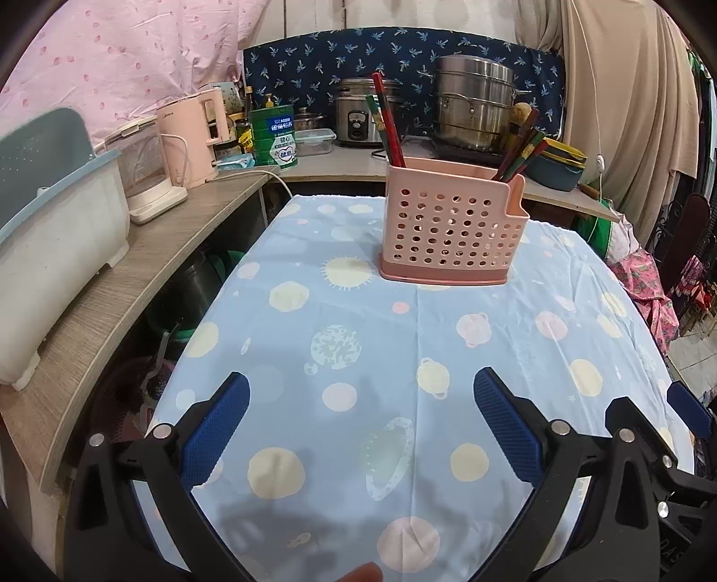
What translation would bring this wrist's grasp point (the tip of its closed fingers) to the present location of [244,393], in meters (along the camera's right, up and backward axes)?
(-0.048, -0.008, 0.029)

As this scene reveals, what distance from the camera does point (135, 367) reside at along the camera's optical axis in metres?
0.46

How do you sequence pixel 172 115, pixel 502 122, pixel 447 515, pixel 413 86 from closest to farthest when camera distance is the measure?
pixel 447 515 → pixel 172 115 → pixel 502 122 → pixel 413 86

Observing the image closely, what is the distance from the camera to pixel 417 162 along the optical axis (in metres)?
0.31

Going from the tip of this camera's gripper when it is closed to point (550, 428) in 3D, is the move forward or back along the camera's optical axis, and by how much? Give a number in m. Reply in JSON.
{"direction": "back", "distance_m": 0.070}

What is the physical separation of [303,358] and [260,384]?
5.0 cm

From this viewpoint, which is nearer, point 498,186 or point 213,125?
point 498,186

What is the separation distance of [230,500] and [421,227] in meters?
0.33

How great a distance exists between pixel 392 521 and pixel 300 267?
0.31 meters

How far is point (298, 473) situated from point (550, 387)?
0.832ft

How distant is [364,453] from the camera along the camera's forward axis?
19.2 cm

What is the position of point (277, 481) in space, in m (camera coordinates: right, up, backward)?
(-0.064, -0.148, -0.170)

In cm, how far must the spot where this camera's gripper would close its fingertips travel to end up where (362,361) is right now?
13.3

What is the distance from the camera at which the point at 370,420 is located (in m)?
0.21

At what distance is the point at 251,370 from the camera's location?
0.812ft

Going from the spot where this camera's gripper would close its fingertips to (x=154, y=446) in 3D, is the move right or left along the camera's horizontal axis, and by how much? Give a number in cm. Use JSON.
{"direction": "left", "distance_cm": 5.8}

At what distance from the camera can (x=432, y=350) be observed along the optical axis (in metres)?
0.27

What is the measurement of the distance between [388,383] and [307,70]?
1.26 metres

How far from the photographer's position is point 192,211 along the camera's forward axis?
0.45 metres

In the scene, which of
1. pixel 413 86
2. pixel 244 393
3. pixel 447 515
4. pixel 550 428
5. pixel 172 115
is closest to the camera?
pixel 550 428

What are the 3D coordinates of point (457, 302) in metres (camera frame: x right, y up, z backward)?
(0.119, -0.015, -0.318)

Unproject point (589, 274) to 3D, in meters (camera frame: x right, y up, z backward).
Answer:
(0.421, 0.029, -0.373)

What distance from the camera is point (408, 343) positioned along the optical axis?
27.5cm

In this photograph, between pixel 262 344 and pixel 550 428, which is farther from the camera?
pixel 262 344

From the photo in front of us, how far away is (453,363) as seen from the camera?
0.26 metres

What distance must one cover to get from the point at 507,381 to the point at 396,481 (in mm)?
145

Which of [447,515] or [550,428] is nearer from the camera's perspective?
[550,428]
